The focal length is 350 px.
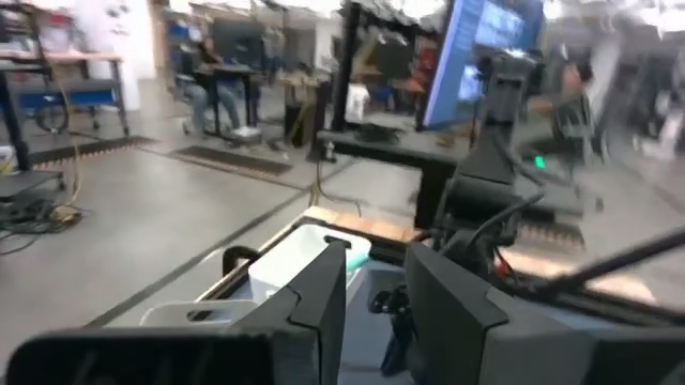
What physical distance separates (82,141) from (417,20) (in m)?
4.334

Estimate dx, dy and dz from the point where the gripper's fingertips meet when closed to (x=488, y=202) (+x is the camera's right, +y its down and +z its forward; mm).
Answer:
(142, -12, 257)

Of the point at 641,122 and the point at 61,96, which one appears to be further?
the point at 641,122

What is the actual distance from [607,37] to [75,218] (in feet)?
18.643

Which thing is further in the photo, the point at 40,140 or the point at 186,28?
the point at 186,28

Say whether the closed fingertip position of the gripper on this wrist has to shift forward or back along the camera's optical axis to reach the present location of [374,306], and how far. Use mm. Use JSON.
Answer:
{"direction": "forward", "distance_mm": 274}

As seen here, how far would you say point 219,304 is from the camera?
44.1 cm

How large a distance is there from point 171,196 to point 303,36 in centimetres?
318.9

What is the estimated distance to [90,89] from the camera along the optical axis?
156.91 inches

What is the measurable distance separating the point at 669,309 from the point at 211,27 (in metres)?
4.472

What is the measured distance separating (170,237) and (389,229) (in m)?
1.974

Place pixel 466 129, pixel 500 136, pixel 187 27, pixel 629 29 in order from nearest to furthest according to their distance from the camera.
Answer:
1. pixel 500 136
2. pixel 466 129
3. pixel 629 29
4. pixel 187 27

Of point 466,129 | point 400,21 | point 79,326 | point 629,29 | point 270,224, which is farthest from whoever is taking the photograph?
point 629,29

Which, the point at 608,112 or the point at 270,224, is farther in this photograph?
the point at 608,112

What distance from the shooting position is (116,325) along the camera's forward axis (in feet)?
5.155

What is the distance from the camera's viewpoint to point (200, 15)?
4723 millimetres

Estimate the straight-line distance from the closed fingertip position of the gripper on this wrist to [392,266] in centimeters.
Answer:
61.2

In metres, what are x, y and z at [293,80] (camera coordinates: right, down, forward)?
(-0.671, -1.493, 4.482)

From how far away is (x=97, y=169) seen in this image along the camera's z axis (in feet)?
10.873

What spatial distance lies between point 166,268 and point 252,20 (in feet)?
10.582

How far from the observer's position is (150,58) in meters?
5.294

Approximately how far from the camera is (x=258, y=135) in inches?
175.22

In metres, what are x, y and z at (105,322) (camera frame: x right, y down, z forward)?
(-1.117, 0.589, 1.595)

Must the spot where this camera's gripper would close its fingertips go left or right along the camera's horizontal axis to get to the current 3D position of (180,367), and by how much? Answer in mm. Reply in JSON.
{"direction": "left", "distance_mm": 27}

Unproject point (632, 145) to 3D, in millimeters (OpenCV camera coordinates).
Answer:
(3800, -665, 4549)

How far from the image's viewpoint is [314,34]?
4983 mm

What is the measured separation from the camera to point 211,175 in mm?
3438
